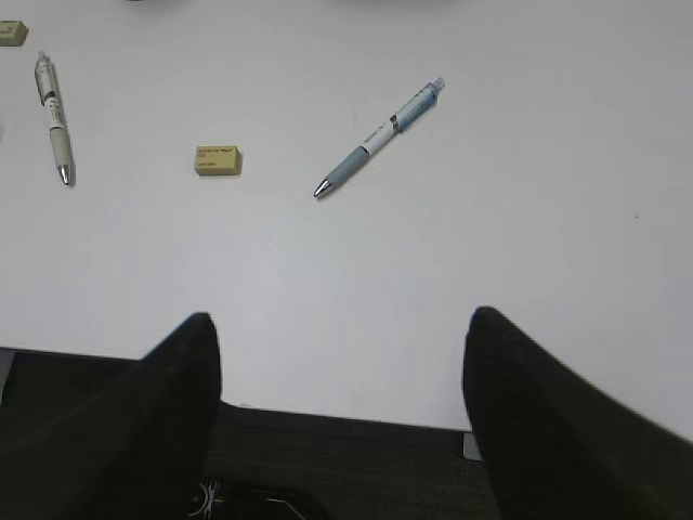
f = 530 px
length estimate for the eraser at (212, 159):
34mm.
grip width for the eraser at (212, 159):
22mm.
